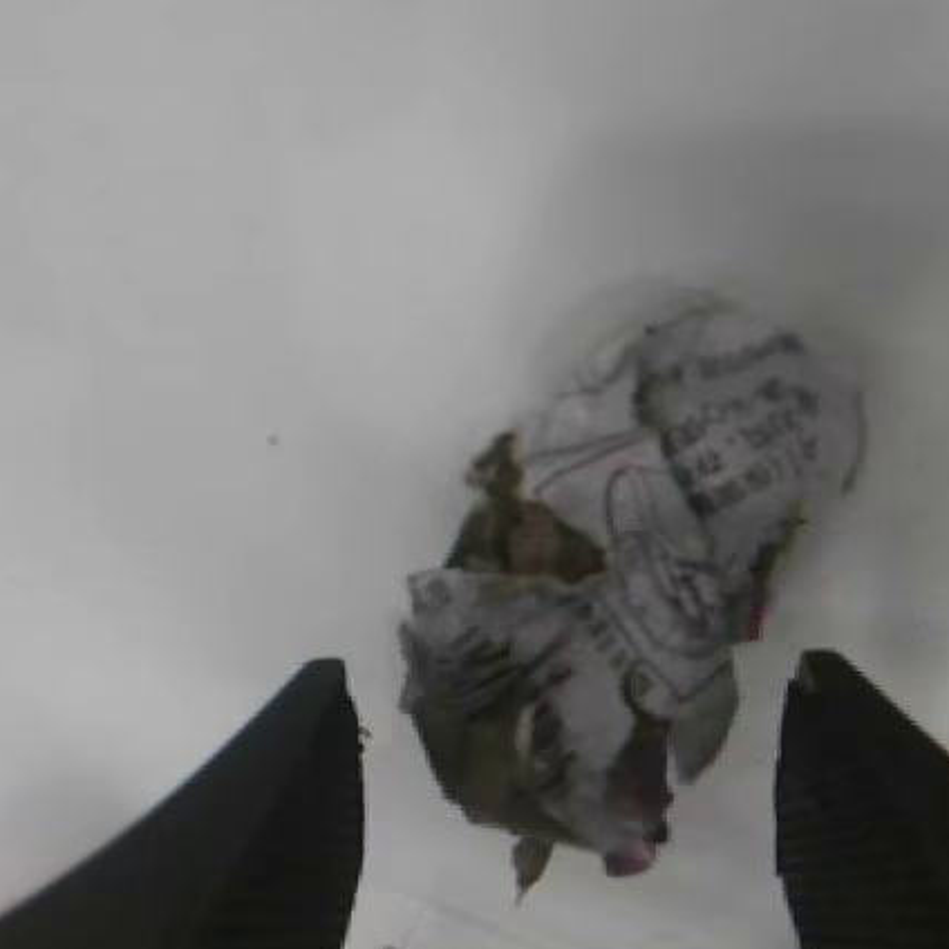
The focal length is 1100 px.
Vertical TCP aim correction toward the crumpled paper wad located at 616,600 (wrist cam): up
